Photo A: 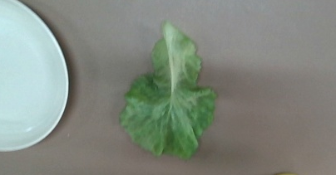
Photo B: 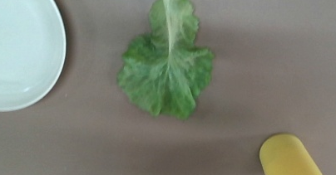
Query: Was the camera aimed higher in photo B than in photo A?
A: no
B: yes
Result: A
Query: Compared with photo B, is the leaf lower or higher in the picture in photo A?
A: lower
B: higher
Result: A
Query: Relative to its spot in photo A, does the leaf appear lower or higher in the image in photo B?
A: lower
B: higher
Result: B
